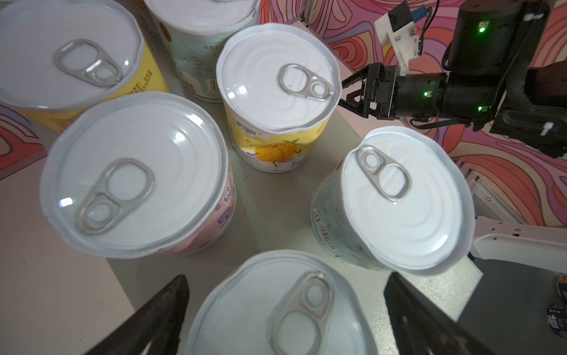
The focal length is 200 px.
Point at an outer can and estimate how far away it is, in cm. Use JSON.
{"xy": [278, 114], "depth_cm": 11.3}
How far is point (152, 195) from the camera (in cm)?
8.9
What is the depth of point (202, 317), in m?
0.076
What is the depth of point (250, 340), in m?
0.075
